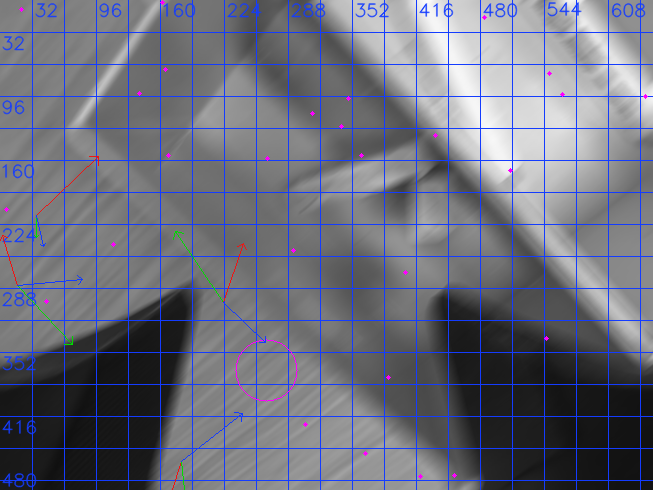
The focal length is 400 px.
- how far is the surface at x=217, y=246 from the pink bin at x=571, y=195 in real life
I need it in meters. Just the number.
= 0.149
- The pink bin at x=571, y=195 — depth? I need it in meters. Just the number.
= 0.172
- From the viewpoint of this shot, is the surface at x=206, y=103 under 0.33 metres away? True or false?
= True.
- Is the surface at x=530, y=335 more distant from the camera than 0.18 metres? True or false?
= False.
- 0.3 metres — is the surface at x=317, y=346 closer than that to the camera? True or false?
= True.
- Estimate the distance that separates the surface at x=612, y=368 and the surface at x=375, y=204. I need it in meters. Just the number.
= 0.113
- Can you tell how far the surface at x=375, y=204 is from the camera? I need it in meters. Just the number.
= 0.175
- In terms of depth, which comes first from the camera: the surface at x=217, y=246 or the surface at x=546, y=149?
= surface at x=217, y=246
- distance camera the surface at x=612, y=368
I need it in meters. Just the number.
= 0.075
